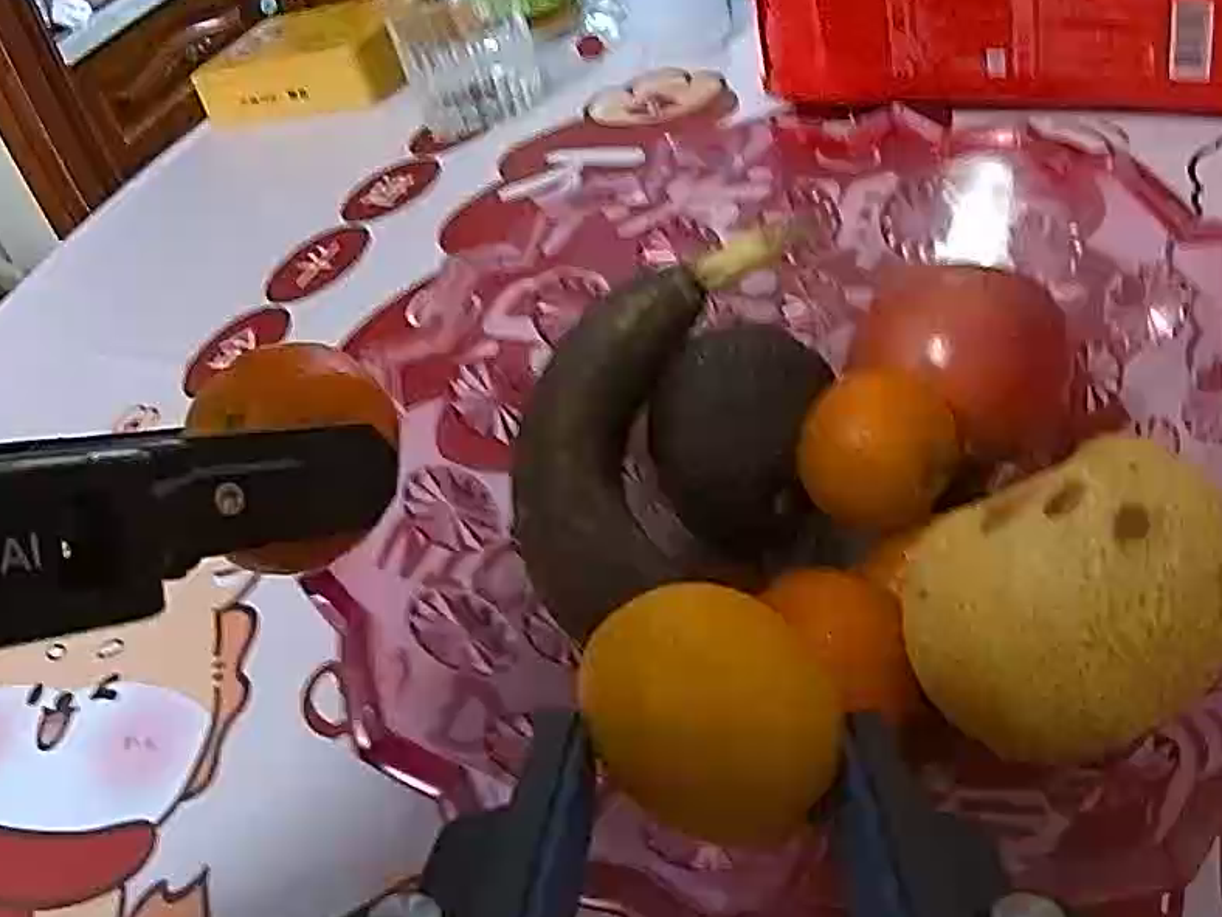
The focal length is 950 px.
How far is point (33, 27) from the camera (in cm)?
95.8
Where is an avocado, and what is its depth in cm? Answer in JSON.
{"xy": [738, 429], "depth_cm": 24.2}
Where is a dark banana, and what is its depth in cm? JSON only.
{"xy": [574, 478], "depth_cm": 24.2}
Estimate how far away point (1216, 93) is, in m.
0.402
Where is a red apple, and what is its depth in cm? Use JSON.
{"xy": [963, 339], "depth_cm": 24.1}
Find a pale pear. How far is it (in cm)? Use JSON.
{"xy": [1073, 593], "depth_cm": 15.5}
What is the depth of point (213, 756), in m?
0.265
